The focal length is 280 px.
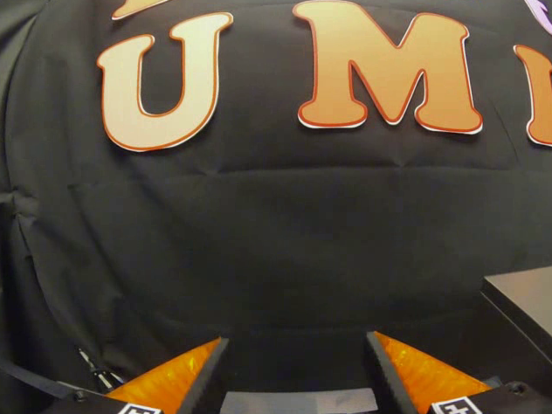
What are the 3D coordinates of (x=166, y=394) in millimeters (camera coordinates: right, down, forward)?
(-45, 81, 78)

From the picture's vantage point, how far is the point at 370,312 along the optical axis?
49.9cm

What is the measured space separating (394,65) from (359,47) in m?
0.074

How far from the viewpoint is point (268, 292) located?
0.512 metres

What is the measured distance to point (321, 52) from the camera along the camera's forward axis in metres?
0.425

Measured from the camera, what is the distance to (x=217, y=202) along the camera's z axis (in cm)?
49.4

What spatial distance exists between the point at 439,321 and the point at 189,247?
21.96 inches

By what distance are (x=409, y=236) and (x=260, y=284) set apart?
0.970 ft

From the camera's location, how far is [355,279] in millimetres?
492

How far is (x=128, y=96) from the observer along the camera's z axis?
480 mm

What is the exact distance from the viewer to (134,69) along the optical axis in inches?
18.45

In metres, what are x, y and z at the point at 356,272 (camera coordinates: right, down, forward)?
(0.148, 0.139, 0.490)

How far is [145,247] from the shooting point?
0.530 metres

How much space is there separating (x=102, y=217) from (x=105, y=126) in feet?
0.740

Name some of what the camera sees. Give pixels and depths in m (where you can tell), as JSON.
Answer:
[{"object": "black cloth wall", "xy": [291, 237], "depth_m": 0.491}, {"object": "washing machine", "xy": [300, 404]}]
